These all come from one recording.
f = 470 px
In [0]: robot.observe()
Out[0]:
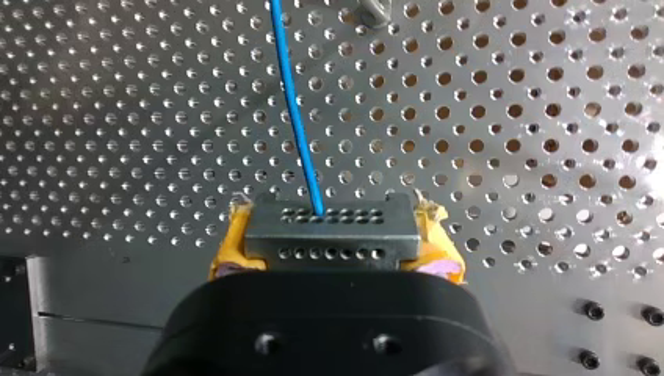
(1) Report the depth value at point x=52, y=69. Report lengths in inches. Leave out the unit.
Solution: 14.2
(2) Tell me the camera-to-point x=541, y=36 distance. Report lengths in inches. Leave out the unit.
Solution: 10.4
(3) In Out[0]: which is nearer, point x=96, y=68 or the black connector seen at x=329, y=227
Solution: black connector seen at x=329, y=227
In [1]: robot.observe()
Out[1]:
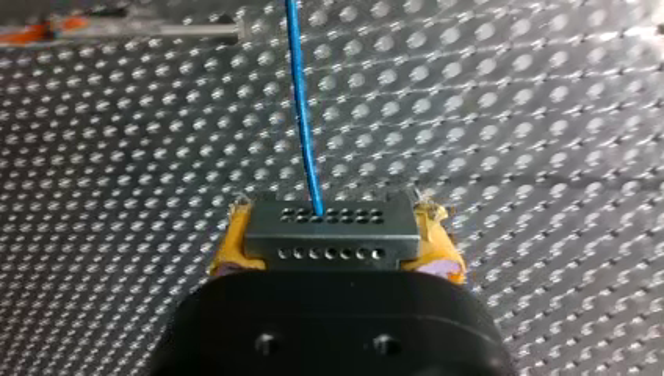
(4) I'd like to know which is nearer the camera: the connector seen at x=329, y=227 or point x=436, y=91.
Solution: connector seen at x=329, y=227
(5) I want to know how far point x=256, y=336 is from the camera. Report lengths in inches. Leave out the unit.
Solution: 2.9
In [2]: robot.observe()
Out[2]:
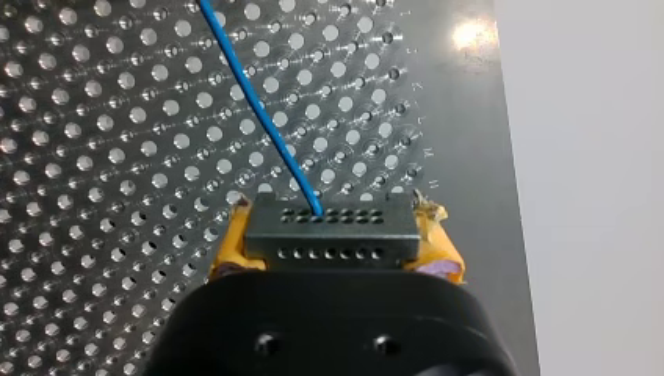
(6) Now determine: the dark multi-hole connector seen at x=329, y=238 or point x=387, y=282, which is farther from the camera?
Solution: dark multi-hole connector seen at x=329, y=238
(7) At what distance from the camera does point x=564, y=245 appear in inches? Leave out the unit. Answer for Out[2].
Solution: 12.1
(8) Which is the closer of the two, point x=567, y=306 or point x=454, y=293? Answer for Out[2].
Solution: point x=454, y=293
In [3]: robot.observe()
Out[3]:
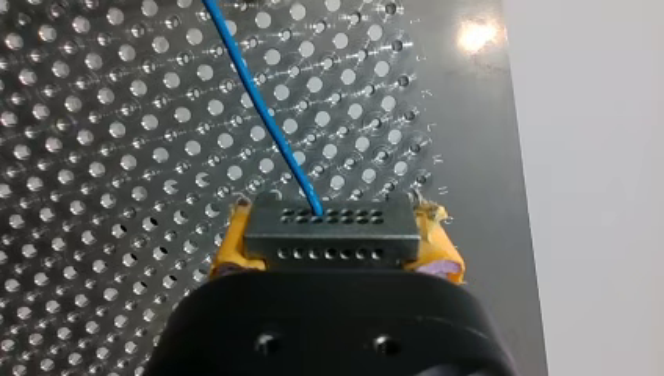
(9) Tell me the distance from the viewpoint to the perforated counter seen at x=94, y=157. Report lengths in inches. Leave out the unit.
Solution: 11.1
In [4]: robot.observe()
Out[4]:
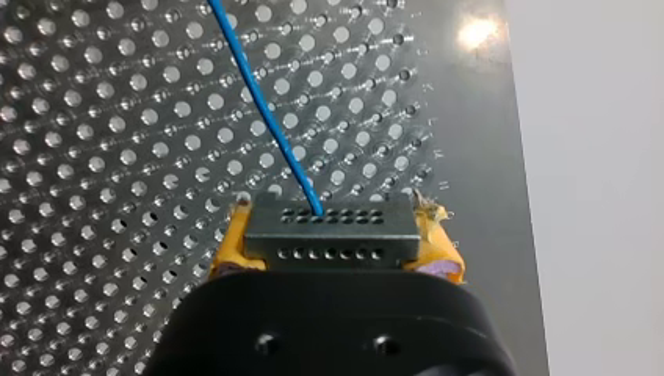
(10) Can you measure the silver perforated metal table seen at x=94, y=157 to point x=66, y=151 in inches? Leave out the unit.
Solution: 0.7
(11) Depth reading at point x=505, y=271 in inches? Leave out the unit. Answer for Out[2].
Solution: 11.9
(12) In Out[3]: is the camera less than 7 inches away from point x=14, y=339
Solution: no
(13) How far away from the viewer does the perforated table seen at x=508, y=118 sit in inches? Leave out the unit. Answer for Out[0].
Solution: 10.8
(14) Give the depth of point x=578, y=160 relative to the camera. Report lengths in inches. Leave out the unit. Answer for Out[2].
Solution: 11.6
